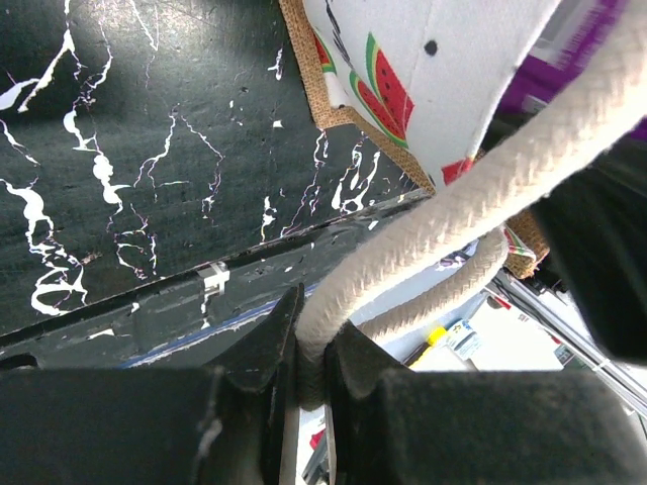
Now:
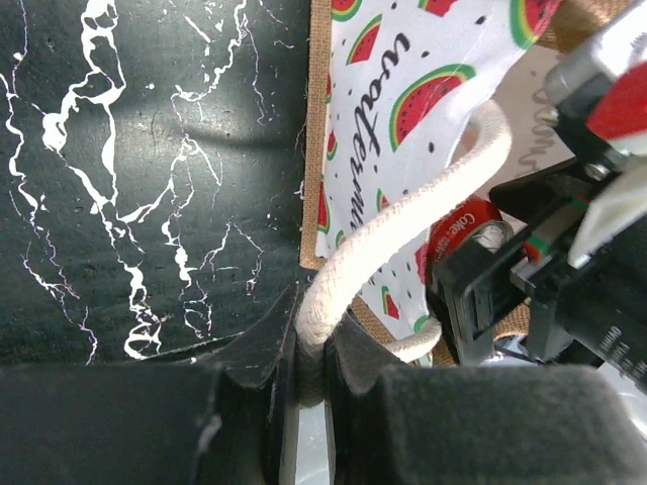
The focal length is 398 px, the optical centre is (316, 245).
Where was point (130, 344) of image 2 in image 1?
[40, 297]
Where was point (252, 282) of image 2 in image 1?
[209, 201]
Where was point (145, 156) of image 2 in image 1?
out of view
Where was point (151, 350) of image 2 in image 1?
[73, 302]
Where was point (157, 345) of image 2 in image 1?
[81, 294]
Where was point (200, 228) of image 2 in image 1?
[129, 123]
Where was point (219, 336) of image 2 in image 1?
[168, 274]
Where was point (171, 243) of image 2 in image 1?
[83, 147]
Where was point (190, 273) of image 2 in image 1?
[119, 193]
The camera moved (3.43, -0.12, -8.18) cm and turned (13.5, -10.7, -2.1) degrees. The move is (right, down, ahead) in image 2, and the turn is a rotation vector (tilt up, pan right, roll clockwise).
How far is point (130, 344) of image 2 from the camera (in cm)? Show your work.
In image 1: (40, 297)
Lens distortion: small
With the camera's turn undone = (40, 297) rotated by (-13.5, 10.7, 2.1) degrees = (124, 378)
Parallax in y = 378 − 344 = 34 px
Pixels from centre = 378 − 245 = 133 px
Depth = (focal length × move down − pixels from centre × move ahead) ÷ parallax = (398 × (-0.12) − 133 × (-8.18)) ÷ 34 = (-47.76 − (-1087.94)) ÷ 34 = 1040.18 ÷ 34 = 30.6 cm
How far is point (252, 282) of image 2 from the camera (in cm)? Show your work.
In image 1: (209, 201)
Lens distortion: small
With the camera's turn undone = (209, 201) rotated by (-13.5, 10.7, 2.1) degrees = (286, 293)
Parallax in x = 286 − 252 = 34 px
Pixels from centre = 286 − 316 = -30 px
Depth = (focal length × move right − pixels from centre × move ahead) ÷ parallax = (398 × 3.43 − (-30) × (-8.18)) ÷ 34 = (1365.14 − 245.4) ÷ 34 = 1119.74 ÷ 34 = 32.9 cm
